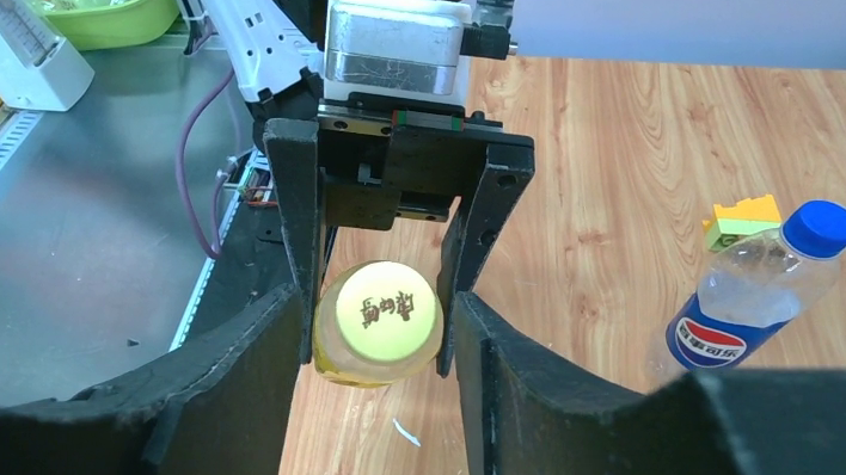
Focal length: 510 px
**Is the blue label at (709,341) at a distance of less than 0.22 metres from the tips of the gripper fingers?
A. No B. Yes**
A

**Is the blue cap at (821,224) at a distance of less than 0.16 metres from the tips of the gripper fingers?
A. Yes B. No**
B

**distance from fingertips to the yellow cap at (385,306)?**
0.4 centimetres

